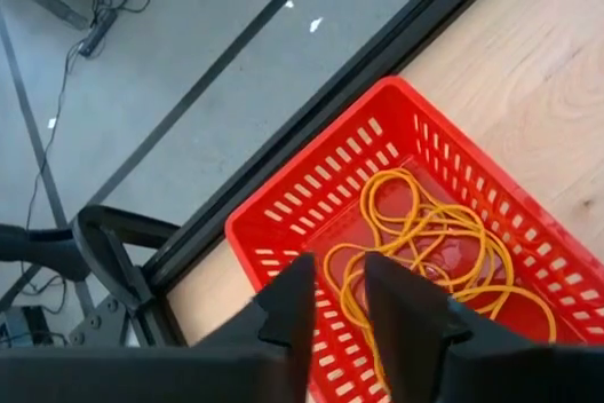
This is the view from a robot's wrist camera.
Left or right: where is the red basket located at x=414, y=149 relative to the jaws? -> Right
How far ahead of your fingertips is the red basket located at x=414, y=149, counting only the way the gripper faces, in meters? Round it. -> About 0.10m
